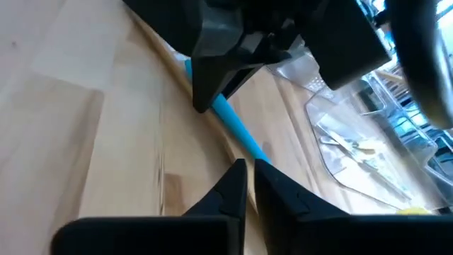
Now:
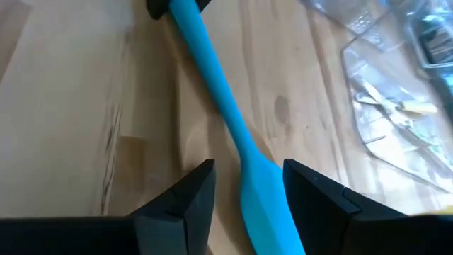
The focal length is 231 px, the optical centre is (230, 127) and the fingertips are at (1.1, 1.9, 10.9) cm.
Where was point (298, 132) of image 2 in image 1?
[281, 167]
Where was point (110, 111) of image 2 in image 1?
[157, 157]
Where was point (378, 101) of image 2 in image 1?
[338, 142]
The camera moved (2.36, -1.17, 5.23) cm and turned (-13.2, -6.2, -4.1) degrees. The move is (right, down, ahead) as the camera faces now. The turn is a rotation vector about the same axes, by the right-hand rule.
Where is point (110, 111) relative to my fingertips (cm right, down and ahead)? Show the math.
In image 1: (157, 157)
Lens distortion: small
Without the rotation = (157, 157) rotated by (13.2, 6.2, 4.1) degrees = (184, 99)
Shift in x = 184 - 110 = 74 px
Pixels from centre = 184 - 230 = -46 px
Depth = (focal length * move right - pixels from centre * move ahead) / shift = (231 * 2.36 - (-46) * 5.23) / 74 = (545.16 - (-240.58)) / 74 = 785.74 / 74 = 10.6 cm
Right of the camera = (x - centre x) * depth / focal length = (110 - 230) * 10.6 / 231 = -5.5 cm
Down from the camera = (y - centre y) * depth / focal length = (111 - 127) * 10.6 / 231 = -0.7 cm
Offset = (right, down, depth) - fingertips = (-5.5, -0.7, 10.6) - (1.1, 1.9, 10.9) = (-6.6, -2.6, -0.3) cm
Between the fingers? no
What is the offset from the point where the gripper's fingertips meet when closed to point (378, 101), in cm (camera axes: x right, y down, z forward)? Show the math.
In image 1: (338, 142)
Lens distortion: small
Without the rotation = (338, 142) rotated by (13.2, 6.2, 4.1) degrees = (372, 97)
Shift in x = 372 - 378 = -6 px, too small to triangulate
Estimated depth: about 28.9 cm
Right of the camera: about 18.7 cm
Down from the camera: about -3.3 cm
Offset = (right, down, depth) - fingertips = (18.7, -3.3, 28.9) - (1.1, 1.9, 10.9) = (17.6, -5.2, 18.0) cm
Between the fingers? no
